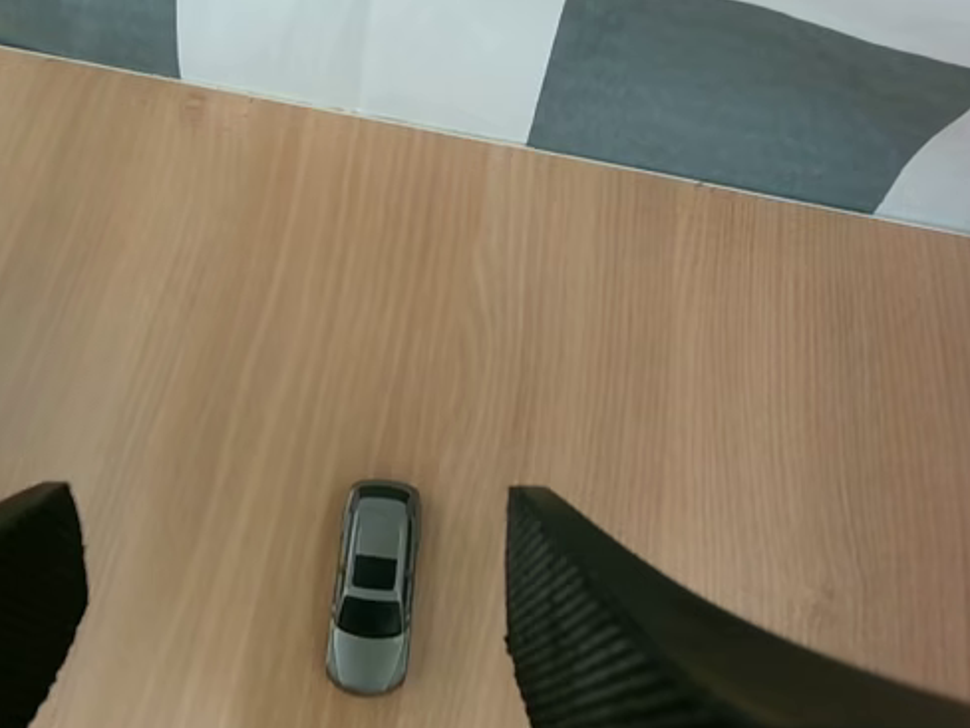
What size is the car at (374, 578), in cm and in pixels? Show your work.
Actual size ≈ 6.6 cm
Edge pixels: (364, 695), (383, 483)
Size in the image = √((383 − 364)² + (695 − 483)²) = 213 px
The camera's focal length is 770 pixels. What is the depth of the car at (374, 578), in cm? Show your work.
Distance = focal length × actual size ÷ size in the image = 770 × 6.6 ÷ 213 = 23.9 cm
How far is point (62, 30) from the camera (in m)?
0.337
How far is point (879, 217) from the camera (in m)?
0.336
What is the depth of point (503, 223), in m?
0.324
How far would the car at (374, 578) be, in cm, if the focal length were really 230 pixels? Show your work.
Distance = focal length × actual size ÷ size in the image = 230 × 6.6 ÷ 213 = 7.1 cm
